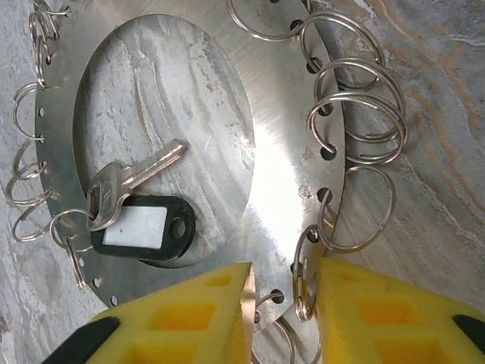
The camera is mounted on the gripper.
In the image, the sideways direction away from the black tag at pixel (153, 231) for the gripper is right.
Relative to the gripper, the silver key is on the left.
